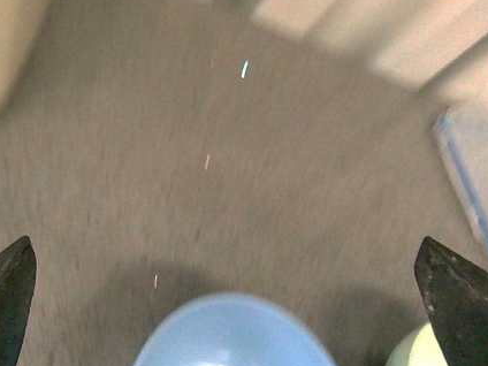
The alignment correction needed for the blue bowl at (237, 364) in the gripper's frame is 2.6 cm right and 17.3 cm down.
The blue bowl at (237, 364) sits 27.2 cm from the camera.
